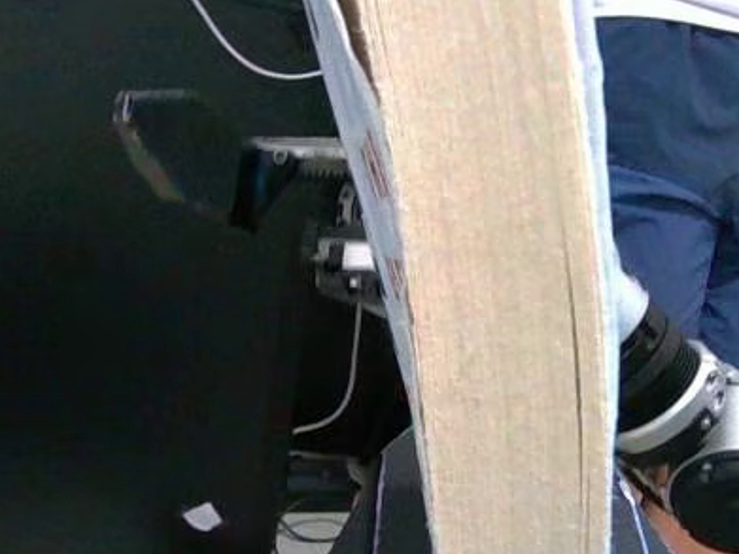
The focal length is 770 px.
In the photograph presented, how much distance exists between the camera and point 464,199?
61mm

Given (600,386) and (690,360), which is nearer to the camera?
(600,386)

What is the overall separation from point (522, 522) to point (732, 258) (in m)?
0.899

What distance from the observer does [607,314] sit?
2.38 inches

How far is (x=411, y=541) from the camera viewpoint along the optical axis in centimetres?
7.6

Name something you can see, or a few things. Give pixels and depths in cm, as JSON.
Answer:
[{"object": "book", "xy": [490, 331], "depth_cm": 6.1}]

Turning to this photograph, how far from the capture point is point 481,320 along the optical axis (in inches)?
2.41

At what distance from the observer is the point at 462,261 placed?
61 millimetres

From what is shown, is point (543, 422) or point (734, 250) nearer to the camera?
point (543, 422)

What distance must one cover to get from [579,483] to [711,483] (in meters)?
0.308

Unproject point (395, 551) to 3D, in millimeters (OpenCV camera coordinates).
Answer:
(3, 27, 75)

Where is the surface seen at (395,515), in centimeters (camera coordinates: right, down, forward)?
(0.3, 2.5, 7.9)

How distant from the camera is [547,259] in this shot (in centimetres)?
6.0

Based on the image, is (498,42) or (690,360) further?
(690,360)

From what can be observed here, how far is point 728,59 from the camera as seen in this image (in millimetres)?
832

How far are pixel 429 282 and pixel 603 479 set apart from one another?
0.021 m

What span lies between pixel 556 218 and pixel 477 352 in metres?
0.012

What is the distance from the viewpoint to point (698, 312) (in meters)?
0.862
